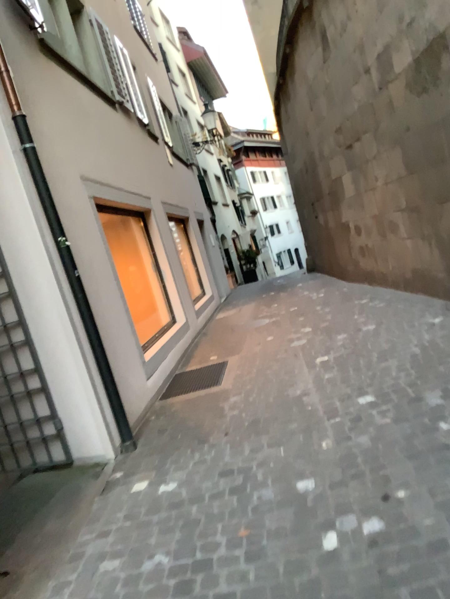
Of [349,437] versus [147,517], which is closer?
[147,517]

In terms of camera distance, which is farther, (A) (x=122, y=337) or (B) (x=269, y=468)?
(A) (x=122, y=337)

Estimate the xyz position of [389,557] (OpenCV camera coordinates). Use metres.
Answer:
(0.63, 1.01, 1.88)

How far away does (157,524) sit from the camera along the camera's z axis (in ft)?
8.30

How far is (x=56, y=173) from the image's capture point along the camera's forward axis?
13.3 ft

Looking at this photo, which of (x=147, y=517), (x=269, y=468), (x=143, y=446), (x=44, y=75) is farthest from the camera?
(x=44, y=75)

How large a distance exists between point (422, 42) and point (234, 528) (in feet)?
14.1

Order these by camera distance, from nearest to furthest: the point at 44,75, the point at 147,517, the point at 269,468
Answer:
the point at 147,517
the point at 269,468
the point at 44,75

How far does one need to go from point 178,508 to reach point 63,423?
1.38 m

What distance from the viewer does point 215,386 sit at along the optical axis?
190 inches

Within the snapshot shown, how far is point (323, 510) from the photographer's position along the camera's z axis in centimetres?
228

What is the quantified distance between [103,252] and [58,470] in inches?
74.6

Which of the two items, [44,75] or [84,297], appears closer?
[84,297]

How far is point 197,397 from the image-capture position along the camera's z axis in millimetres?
4594

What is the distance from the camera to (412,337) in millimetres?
4363

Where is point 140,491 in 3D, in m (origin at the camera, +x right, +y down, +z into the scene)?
(-0.50, 1.19, 2.95)

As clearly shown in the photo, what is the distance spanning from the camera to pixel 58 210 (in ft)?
12.8

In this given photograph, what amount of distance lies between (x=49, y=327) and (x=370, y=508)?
2.42m

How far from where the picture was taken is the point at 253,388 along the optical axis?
4.38m

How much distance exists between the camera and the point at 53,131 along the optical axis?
4223 millimetres

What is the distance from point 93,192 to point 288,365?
8.36 ft

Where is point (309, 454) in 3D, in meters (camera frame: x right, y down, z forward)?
(0.49, 0.93, 2.85)

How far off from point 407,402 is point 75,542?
2.09 meters
